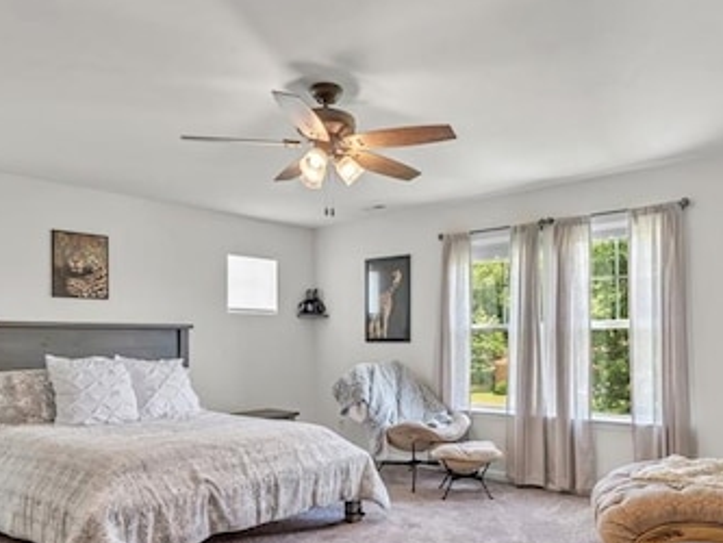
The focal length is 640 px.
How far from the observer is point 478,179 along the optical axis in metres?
5.07

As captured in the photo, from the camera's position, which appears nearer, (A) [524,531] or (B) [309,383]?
(A) [524,531]

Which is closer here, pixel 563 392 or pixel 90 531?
pixel 90 531

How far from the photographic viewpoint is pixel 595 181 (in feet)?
16.5

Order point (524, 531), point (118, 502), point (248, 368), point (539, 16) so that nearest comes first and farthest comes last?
point (539, 16) → point (118, 502) → point (524, 531) → point (248, 368)

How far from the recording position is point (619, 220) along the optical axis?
15.9ft

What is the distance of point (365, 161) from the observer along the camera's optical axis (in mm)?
3474

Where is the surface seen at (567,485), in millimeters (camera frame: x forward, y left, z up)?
(4775, -1621, -1679)

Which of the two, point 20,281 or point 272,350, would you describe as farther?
point 272,350

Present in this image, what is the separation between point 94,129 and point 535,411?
3.72m

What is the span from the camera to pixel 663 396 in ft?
14.4

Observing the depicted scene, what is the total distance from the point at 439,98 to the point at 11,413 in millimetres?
3394

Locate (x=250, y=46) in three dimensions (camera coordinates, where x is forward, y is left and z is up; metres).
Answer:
(2.86, 0.45, 0.93)

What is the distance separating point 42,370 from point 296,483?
219cm

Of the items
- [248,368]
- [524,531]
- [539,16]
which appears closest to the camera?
[539,16]

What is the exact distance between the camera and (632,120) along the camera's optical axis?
12.2 ft

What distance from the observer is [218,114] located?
367 cm

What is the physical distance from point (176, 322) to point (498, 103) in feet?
12.0

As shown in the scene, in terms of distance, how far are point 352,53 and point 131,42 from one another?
3.02 ft

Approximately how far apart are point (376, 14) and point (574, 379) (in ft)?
11.0

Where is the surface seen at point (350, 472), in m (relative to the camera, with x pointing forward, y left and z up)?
(4.11, 0.06, -1.33)

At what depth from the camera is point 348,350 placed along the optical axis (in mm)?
6717

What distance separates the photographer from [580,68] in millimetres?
3040
